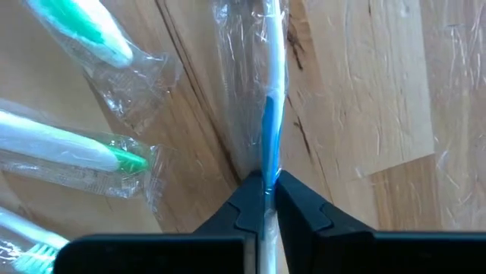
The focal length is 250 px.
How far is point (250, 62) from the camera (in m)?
0.090
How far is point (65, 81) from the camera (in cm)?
8.6
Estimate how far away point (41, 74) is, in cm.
8.5
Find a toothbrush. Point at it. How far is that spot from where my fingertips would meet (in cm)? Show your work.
Where the fingertips would meet: pixel (272, 178), depth ≈ 10.9 cm
Toothbrush: pixel (33, 139), depth ≈ 8.5 cm
Ahead = object depth - fingertip depth = 8.5 - 10.9 = -2.4 cm
Right of the fingertips ≈ -8.6 cm
Down from the fingertips ≈ -1.7 cm
Straight-line distance = √(ahead² + right² + down²) = √((-2.4)² + (-8.6)² + (-1.7)²) = 9.1 cm
